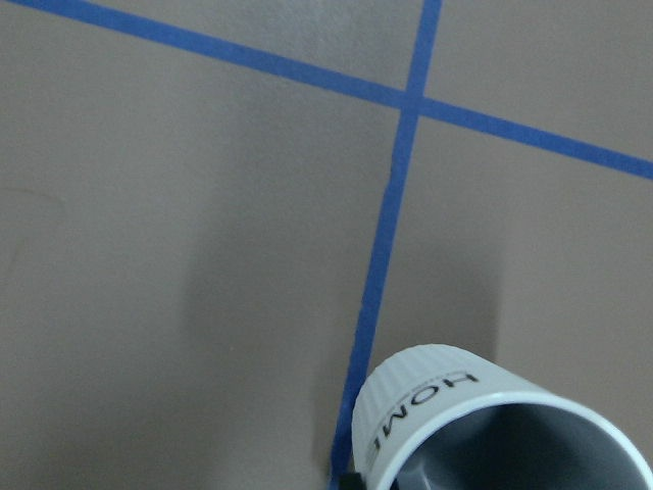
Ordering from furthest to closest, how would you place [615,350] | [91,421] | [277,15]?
[615,350]
[277,15]
[91,421]

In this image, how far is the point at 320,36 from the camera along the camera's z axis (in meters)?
0.243

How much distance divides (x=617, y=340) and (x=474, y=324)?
8.5 centimetres

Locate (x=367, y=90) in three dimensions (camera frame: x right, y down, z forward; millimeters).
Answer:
(21, -80, 245)

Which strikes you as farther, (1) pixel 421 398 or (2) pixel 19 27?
(2) pixel 19 27

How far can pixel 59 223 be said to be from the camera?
21.9cm

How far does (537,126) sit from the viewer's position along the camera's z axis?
26.0 centimetres

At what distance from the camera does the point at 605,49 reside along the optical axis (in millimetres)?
269

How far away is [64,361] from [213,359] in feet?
0.219

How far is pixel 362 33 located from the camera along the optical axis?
24.6 cm

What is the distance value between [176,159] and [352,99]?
9.4cm

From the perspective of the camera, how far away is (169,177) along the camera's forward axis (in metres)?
0.228

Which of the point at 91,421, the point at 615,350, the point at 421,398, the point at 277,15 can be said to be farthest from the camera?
the point at 615,350

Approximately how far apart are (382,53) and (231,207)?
0.370 ft

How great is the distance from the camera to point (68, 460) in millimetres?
214

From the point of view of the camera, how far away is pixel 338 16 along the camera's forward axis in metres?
0.244

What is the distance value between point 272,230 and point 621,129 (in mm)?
206

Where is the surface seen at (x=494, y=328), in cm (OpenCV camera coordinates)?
(8.8, 4.5, 25.0)

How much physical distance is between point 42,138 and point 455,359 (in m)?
0.212

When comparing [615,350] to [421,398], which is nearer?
[421,398]

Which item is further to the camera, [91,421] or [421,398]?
[91,421]

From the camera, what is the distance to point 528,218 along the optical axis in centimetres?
25.6

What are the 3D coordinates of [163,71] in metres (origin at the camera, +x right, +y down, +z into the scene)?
(-0.080, -0.083, 0.229)
